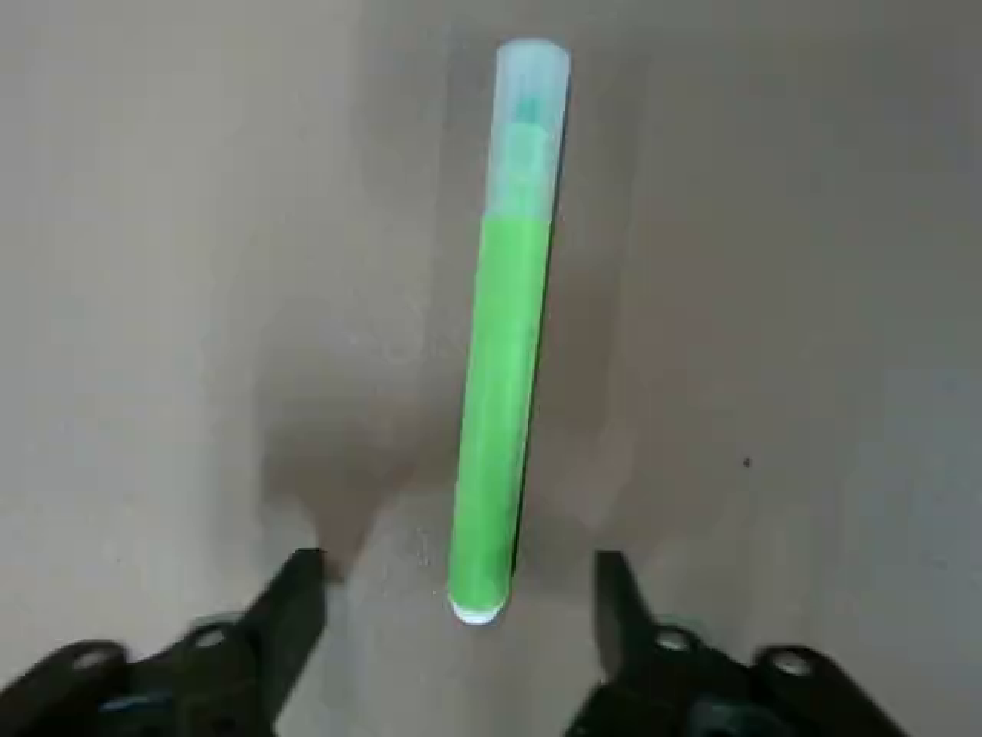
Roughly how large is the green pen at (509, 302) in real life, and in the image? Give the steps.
Actual size ~ 13.5 cm
Opposite edges: (479, 623), (535, 41)
Size in pixels = sqrt((535 - 479)**2 + (623 - 41)**2) = 585 px
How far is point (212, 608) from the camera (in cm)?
16.1
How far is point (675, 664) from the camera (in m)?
0.095
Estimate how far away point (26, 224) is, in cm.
14.3
